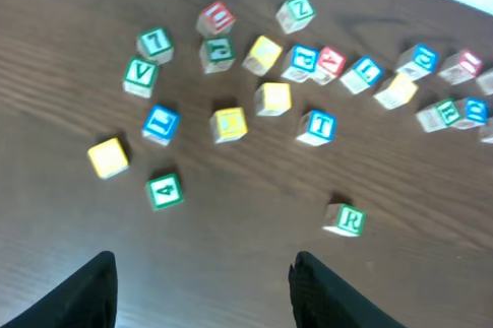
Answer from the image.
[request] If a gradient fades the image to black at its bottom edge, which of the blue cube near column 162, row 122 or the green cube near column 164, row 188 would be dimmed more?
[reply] the green cube
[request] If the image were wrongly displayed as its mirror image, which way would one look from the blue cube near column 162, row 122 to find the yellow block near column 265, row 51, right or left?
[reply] left
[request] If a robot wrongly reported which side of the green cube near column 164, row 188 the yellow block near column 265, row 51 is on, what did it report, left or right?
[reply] left
